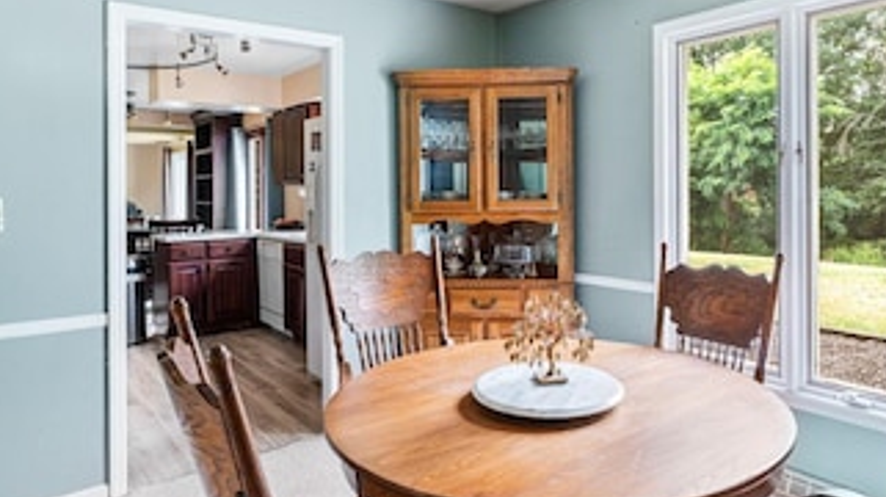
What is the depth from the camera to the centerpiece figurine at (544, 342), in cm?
174.9
